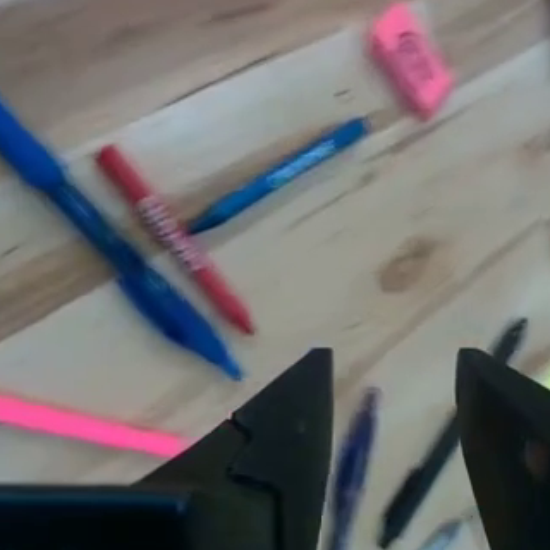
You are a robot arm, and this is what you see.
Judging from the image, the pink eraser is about 1.9 inches long.
